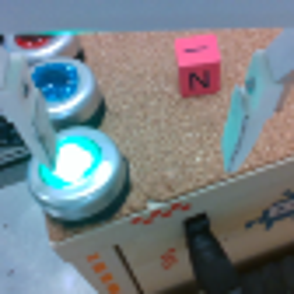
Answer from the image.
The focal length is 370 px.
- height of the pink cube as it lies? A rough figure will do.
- It's 4 cm tall.
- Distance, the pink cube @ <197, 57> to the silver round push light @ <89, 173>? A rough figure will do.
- I get 13 cm.
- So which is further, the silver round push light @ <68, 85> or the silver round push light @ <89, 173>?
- Probably the silver round push light @ <68, 85>.
